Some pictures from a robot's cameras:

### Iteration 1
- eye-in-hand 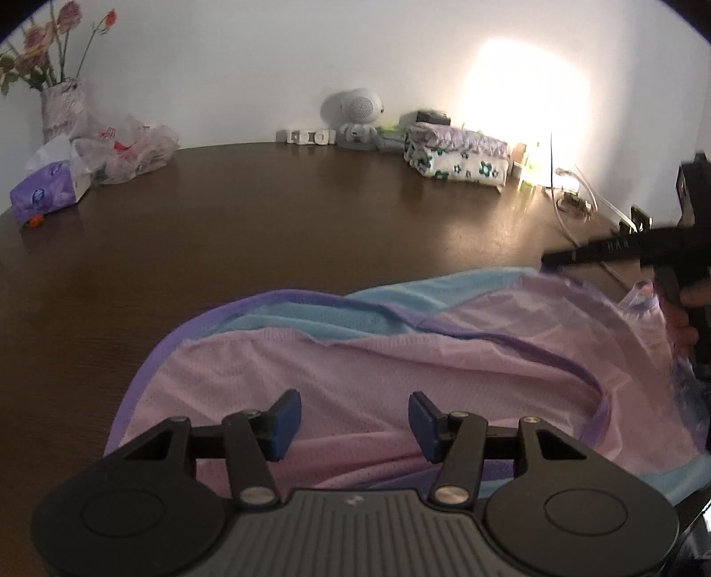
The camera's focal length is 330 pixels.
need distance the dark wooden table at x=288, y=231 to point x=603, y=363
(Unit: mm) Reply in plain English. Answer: Taking depth into account, the dark wooden table at x=288, y=231 and point x=603, y=363 are 311 millimetres apart.
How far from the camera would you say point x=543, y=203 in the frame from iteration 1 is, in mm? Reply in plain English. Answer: Looking through the camera, point x=543, y=203 in the frame from iteration 1 is about 518 millimetres away.
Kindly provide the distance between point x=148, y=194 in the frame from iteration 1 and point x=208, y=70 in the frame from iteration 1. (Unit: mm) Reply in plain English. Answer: Straight-line distance, point x=148, y=194 in the frame from iteration 1 to point x=208, y=70 in the frame from iteration 1: 363 millimetres.

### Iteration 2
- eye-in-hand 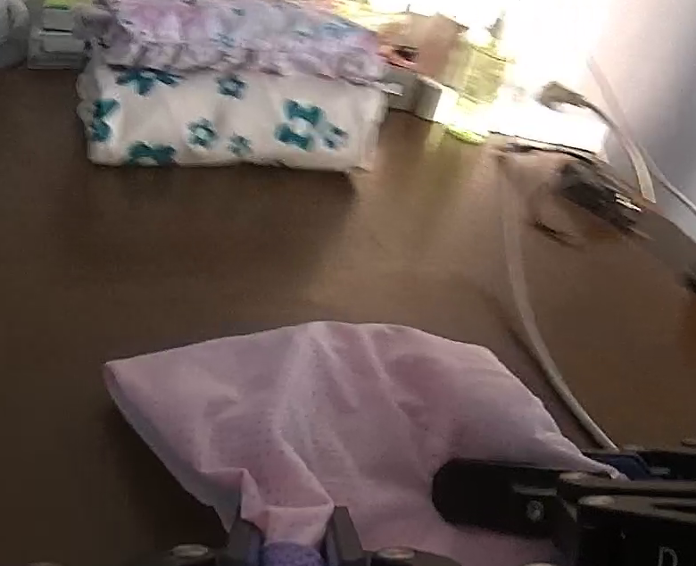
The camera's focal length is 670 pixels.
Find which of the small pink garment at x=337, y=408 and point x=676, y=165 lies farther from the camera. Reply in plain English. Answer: Depth comparison of the small pink garment at x=337, y=408 and point x=676, y=165: the farther is point x=676, y=165.
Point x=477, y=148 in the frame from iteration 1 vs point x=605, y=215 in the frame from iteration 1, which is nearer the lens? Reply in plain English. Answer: The nearer to the camera, of point x=477, y=148 in the frame from iteration 1 and point x=605, y=215 in the frame from iteration 1, is point x=477, y=148 in the frame from iteration 1.
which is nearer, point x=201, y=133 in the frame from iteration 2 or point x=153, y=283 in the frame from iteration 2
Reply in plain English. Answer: Between point x=201, y=133 in the frame from iteration 2 and point x=153, y=283 in the frame from iteration 2, the one closer to the camera is point x=153, y=283 in the frame from iteration 2.
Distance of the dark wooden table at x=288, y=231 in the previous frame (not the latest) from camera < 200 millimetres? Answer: No
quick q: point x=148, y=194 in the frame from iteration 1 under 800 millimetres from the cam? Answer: Yes
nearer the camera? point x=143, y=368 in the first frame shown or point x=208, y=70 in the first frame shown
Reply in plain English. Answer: Depth-wise, of point x=143, y=368 in the first frame shown and point x=208, y=70 in the first frame shown, the nearer is point x=143, y=368 in the first frame shown.
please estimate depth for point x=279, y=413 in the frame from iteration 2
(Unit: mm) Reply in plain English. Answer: As far as I can tell, point x=279, y=413 in the frame from iteration 2 is 169 millimetres from the camera.
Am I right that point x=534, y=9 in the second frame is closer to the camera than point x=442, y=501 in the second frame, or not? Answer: No
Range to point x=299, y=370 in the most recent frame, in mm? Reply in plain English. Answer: The depth of point x=299, y=370 in the most recent frame is 183 millimetres.
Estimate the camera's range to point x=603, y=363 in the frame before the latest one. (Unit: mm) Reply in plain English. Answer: Point x=603, y=363 in the frame before the latest one has a depth from the camera of 211 millimetres.
